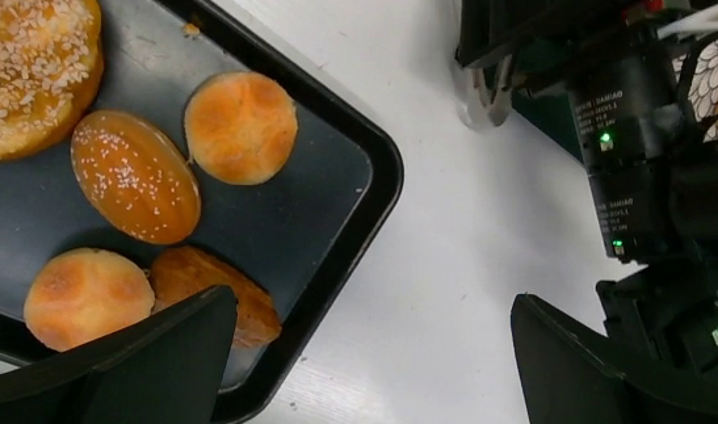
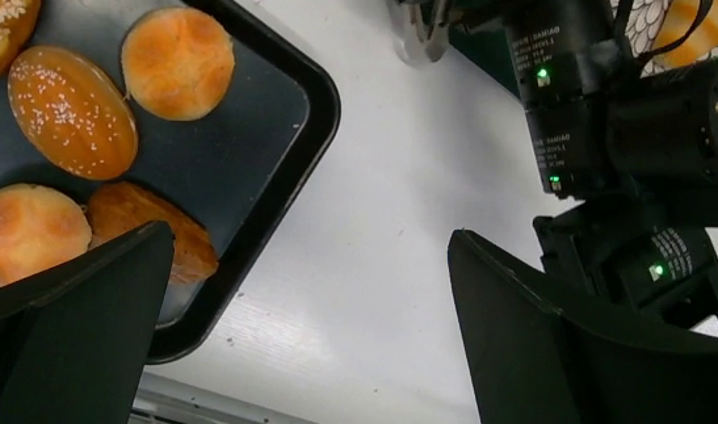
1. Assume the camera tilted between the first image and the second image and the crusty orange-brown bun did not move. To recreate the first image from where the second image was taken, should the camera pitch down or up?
up
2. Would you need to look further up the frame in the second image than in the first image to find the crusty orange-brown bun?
yes
